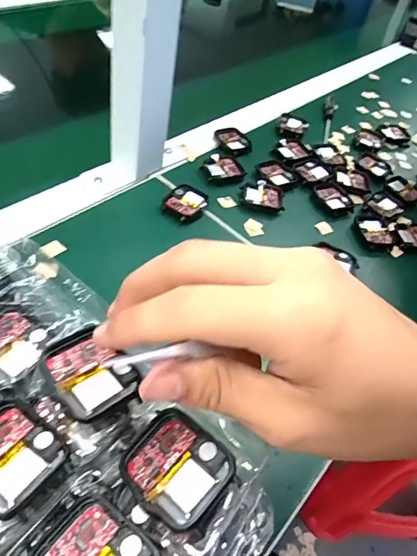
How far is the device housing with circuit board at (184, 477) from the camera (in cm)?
18.4
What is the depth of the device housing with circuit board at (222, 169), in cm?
48.1
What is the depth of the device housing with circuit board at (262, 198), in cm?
46.4
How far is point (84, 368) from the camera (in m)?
0.201
